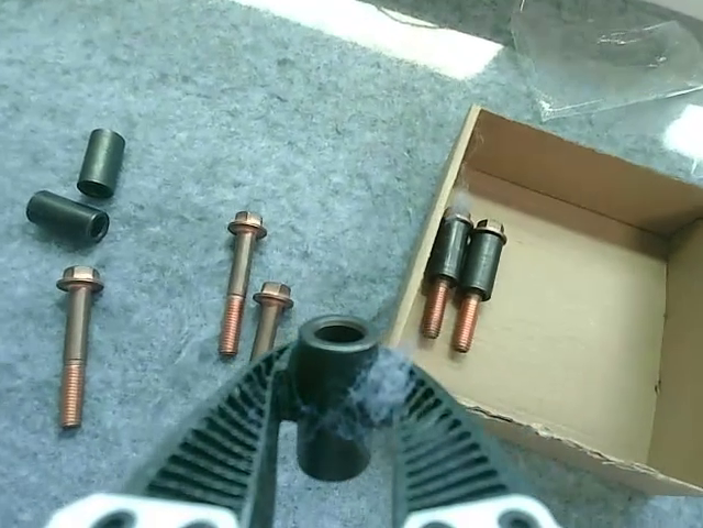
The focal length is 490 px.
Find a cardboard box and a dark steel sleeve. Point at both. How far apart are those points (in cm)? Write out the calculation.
Cardboard box: pixel (582, 369), depth ≈ 26.4 cm
Dark steel sleeve: pixel (101, 160), depth ≈ 26.4 cm
Offset across the image ≈ 27.8 cm
Depth offset = 26.4 - 26.4 = 0.0 cm
Distance = √(offset across the image² + depth offset²) = √(27.8² + 0.0²) = 27.8 cm
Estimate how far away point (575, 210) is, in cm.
30.4
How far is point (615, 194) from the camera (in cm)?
28.6
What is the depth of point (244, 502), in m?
0.080
